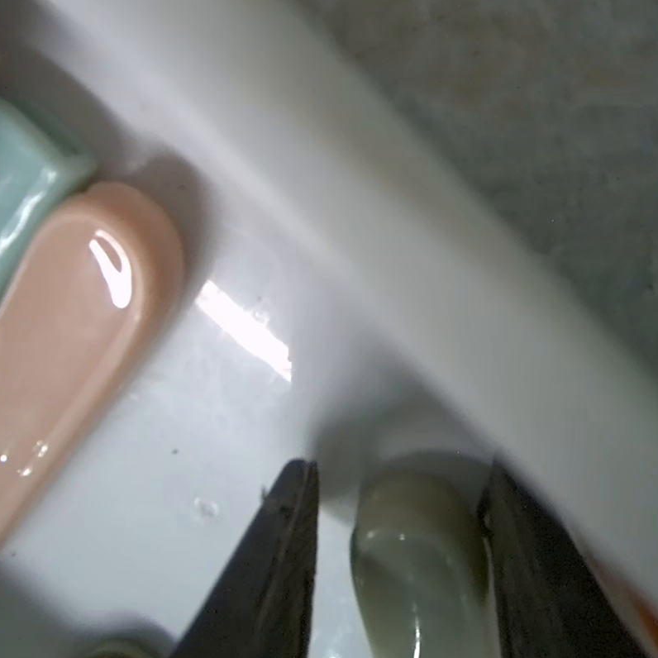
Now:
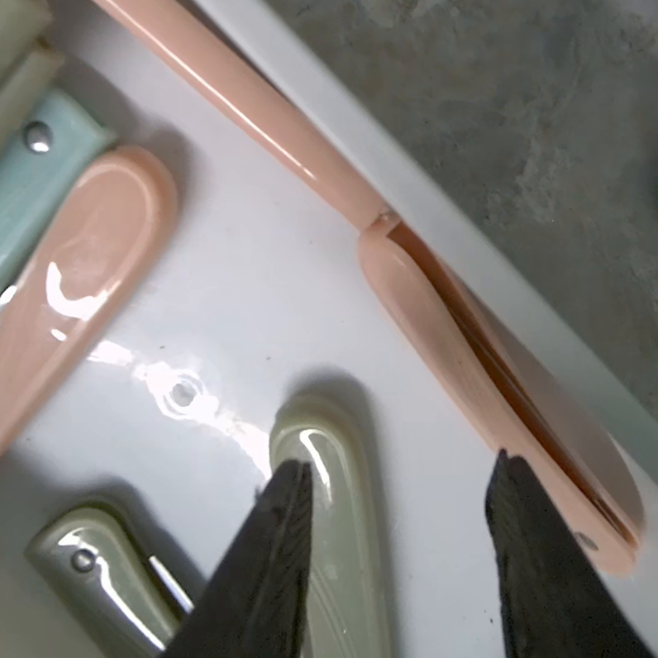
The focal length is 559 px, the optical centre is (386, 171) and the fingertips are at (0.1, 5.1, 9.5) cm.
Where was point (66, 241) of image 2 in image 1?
[27, 320]
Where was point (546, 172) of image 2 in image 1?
out of view
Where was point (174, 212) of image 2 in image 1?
[180, 274]
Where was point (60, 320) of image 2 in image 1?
[30, 423]
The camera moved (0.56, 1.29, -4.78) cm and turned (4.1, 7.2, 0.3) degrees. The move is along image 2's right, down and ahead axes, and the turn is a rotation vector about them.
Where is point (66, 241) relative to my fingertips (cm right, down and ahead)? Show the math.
In image 1: (27, 320)
Lens distortion: small
Without the rotation = (27, 320) rotated by (-4.1, -7.2, -0.3) degrees = (-91, 383)
Parallax in x = -91 - 66 = -157 px
Pixels from centre = -91 - 386 = -477 px
Depth = (focal length * move right - pixels from centre * move ahead) / parallax = (559 * 0.56 - (-477) * (-4.78)) / (-157) = (313.04 - 2280.06) / (-157) = -1967.02 / (-157) = 12.5 cm
Right of the camera = (x - centre x) * depth / focal length = (66 - 386) * 12.5 / 559 = -7.2 cm
Down from the camera = (y - centre y) * depth / focal length = (241 - 171) * 12.5 / 559 = 1.6 cm
Offset = (right, down, depth) - fingertips = (-7.2, 1.6, 12.5) - (0.1, 5.1, 9.5) = (-7.3, -3.5, 3.0) cm
Between the fingers? no
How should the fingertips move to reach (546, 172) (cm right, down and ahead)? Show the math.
In image 1: out of view, so can't triangulate
Estimated depth ~ 14.1 cm
Right of the camera = (x - centre x) * depth / focal length = (546 - 386) * 14.1 / 559 = 4.0 cm
Down from the camera = (y - centre y) * depth / focal length = (172 - 171) * 14.1 / 559 = 0.0 cm
Offset = (right, down, depth) - fingertips = (4.0, 0.0, 14.1) - (0.1, 5.1, 9.5) = (3.9, -5.1, 4.6) cm
Between the fingers? no
